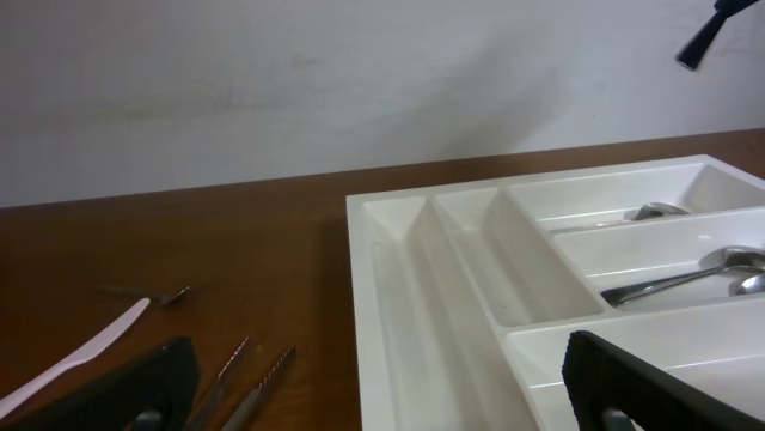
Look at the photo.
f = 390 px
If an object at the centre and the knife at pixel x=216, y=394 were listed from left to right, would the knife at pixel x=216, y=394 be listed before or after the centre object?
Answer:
before
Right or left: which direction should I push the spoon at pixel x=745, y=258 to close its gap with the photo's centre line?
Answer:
left
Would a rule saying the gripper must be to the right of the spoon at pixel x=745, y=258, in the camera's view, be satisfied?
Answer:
no
